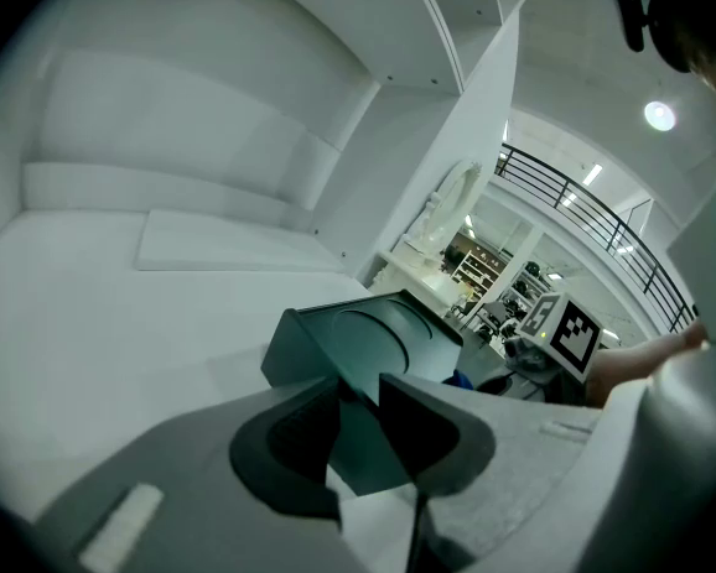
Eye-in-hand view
Question: Between the surface at (504, 253) and the surface at (409, 314), which is at greater depth?
Answer: The surface at (504, 253)

Question: From where the camera stands, is the surface at (359, 140) or the surface at (326, 355) closer?
Answer: The surface at (326, 355)

Question: Please report the distance between the lens and the surface at (377, 222).
Answer: Approx. 42.0 centimeters

Question: Compared with the surface at (238, 328), is the surface at (371, 431) closer to the camera? Write 1 for yes and 0 for no.
Answer: 1

Question: How far do you reckon the surface at (359, 140) is from the surface at (326, 355)?
Answer: Approx. 53.8 centimeters

